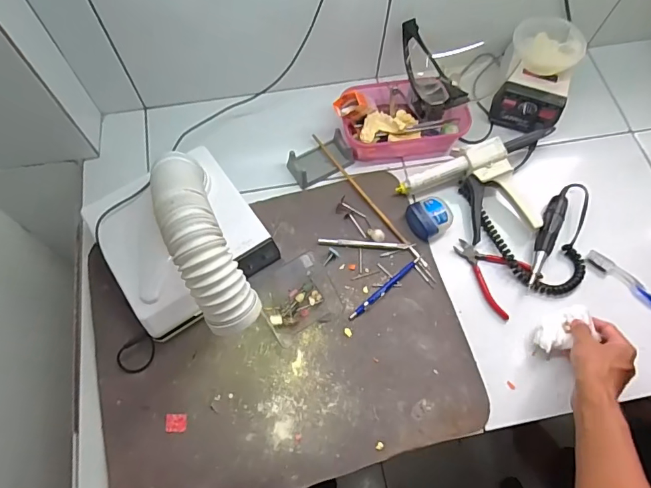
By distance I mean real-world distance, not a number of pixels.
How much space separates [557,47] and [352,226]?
41.4 centimetres

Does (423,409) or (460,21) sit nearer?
(423,409)

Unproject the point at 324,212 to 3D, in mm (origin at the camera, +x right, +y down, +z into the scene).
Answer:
(-2, -49, 683)

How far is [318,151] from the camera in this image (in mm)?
715

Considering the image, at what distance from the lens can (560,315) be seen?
611 mm

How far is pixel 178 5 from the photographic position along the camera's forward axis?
663mm

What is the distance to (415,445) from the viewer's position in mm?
557

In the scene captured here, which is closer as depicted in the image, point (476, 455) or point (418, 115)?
point (418, 115)

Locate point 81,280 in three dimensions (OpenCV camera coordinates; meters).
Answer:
(-0.345, 0.052, 0.632)

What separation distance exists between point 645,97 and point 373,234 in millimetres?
635

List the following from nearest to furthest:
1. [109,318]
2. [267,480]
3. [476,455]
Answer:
[267,480] → [109,318] → [476,455]

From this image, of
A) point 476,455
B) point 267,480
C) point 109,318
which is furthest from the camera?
point 476,455

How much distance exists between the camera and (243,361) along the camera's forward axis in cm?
59.5

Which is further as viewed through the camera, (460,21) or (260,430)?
(460,21)

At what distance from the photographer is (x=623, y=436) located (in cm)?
43.6

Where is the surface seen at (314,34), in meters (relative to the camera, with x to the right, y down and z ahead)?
(-0.018, -0.351, 0.746)

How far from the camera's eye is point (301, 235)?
0.664 meters

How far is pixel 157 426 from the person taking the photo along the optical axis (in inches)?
22.04

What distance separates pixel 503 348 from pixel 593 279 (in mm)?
175

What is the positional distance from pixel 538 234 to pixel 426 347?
0.241 meters

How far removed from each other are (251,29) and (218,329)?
1.724 ft

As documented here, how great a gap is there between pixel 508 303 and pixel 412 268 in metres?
0.144

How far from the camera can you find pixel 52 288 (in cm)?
83.9
